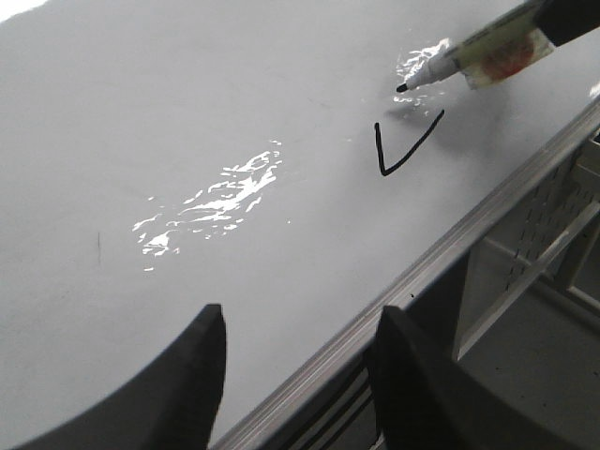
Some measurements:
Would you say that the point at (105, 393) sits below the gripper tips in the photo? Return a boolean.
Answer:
True.
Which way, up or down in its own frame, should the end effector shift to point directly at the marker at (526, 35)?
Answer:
Up.
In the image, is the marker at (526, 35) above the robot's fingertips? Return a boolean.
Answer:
True.
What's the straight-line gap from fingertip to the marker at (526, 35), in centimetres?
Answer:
Approx. 21.2 cm.
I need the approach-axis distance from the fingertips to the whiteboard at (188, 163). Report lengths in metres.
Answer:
Approx. 0.150 m.
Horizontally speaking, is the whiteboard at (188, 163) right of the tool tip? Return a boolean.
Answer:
False
